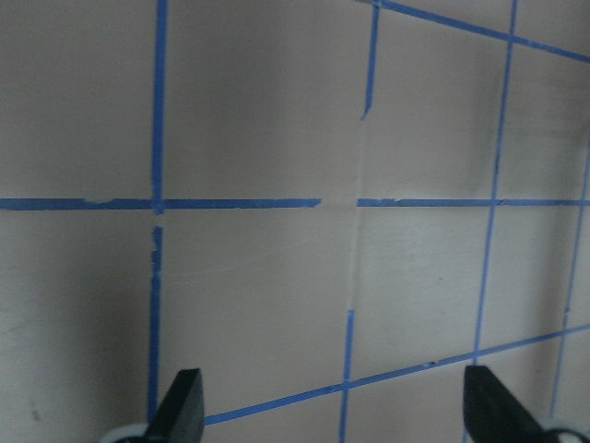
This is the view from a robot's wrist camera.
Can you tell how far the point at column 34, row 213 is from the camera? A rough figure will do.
0.37 m

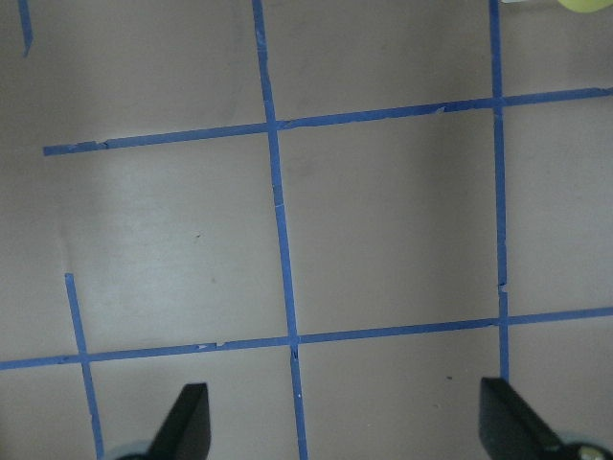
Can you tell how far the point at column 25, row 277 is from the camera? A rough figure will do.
0.51 m

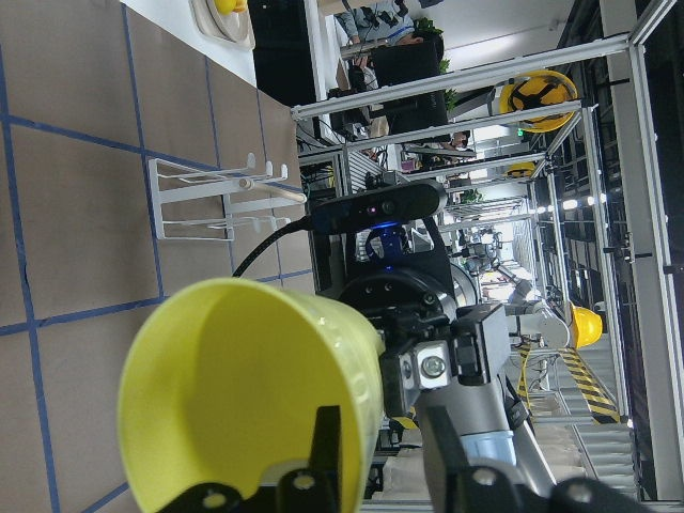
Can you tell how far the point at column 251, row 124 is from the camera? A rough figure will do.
1.19 m

